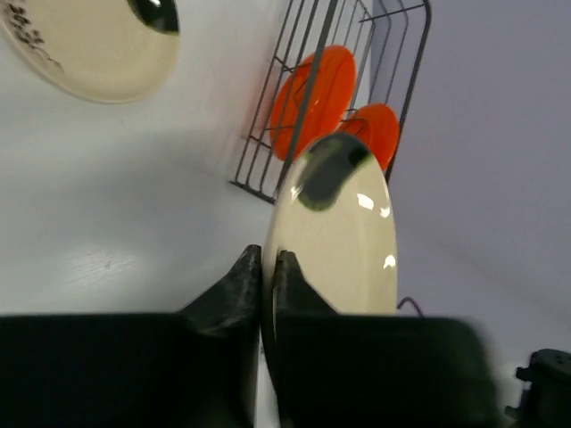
- the plate at (339, 231) separation from fingertips: 7 centimeters
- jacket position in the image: not in this picture
